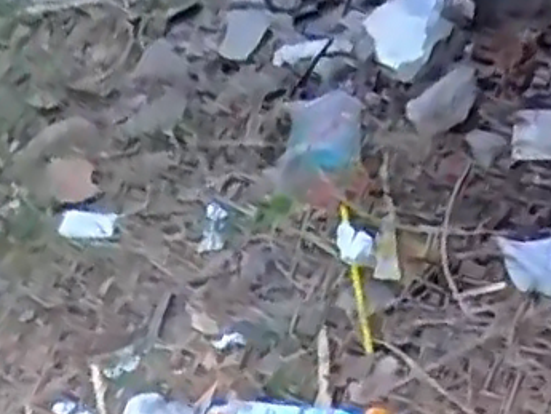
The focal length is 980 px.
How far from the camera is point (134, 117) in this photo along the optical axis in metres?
1.167

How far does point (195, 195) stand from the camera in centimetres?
103.8

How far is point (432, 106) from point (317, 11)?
0.292 meters

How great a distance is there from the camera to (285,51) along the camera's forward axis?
49.35 inches

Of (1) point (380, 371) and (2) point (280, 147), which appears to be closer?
(1) point (380, 371)

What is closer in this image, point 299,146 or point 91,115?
point 299,146

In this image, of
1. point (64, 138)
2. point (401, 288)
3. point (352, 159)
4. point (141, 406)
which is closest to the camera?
point (141, 406)

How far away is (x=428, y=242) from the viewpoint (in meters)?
0.905

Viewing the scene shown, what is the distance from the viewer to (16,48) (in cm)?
139.5

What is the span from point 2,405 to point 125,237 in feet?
0.780

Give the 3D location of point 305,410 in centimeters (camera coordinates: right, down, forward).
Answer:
(2.3, 15.6, 74.4)

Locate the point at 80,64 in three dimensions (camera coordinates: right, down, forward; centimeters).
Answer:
(-25.6, -18.6, 133.5)

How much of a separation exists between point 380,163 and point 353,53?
0.811 ft

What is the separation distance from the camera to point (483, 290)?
0.848m

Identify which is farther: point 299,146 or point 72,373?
point 299,146

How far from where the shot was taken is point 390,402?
2.425 ft

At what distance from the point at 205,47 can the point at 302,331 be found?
0.555 m

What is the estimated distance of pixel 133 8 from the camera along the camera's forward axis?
4.600ft

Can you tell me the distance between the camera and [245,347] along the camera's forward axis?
2.731ft

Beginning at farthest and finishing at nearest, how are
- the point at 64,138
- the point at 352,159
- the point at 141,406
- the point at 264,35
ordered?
the point at 264,35, the point at 64,138, the point at 352,159, the point at 141,406

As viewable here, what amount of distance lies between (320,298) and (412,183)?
20.5 cm

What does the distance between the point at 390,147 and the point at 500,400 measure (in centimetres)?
38.4

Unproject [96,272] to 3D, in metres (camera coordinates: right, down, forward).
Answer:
(-0.168, 0.062, 0.933)
